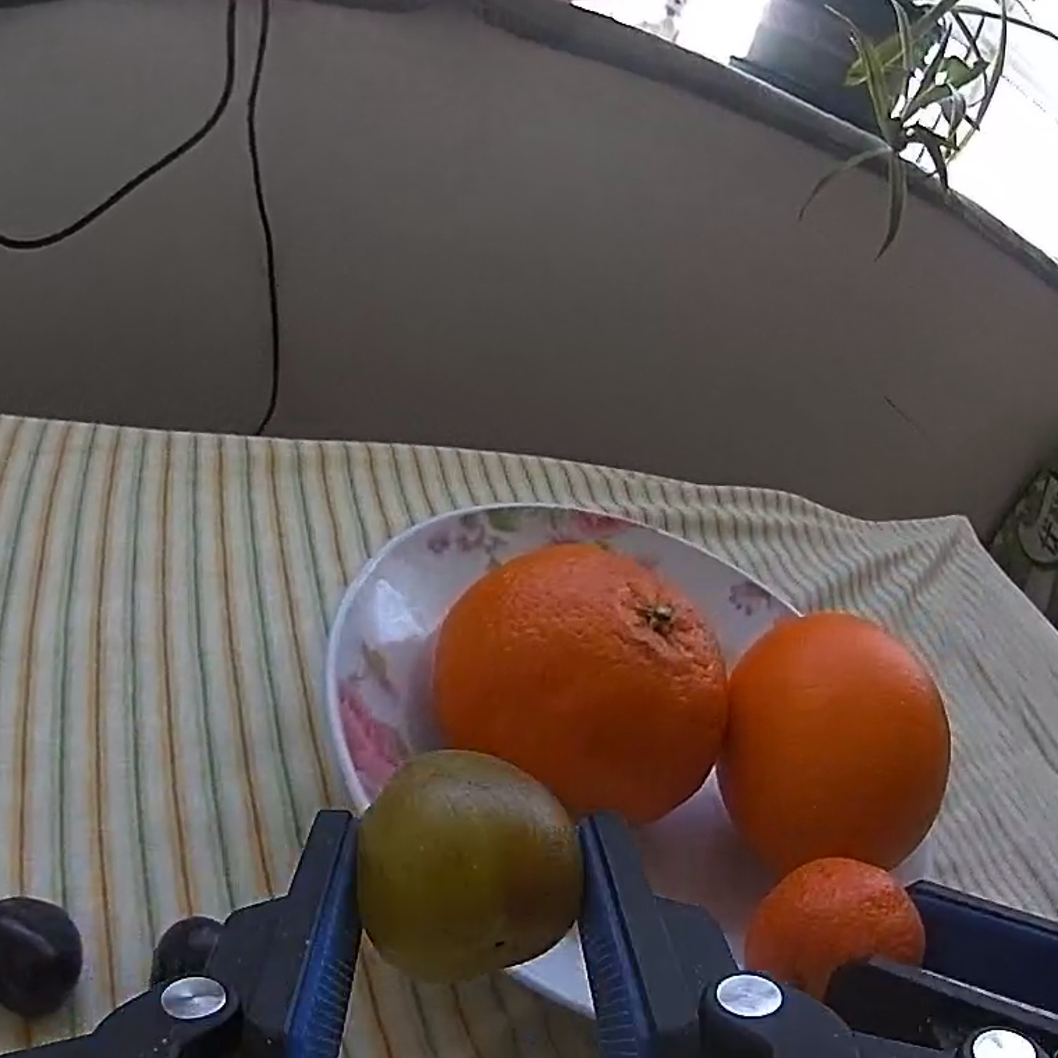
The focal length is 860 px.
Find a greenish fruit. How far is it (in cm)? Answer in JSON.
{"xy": [469, 867], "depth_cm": 10.0}
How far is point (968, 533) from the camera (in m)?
0.448
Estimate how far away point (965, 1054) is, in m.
0.062
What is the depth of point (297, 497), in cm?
29.0
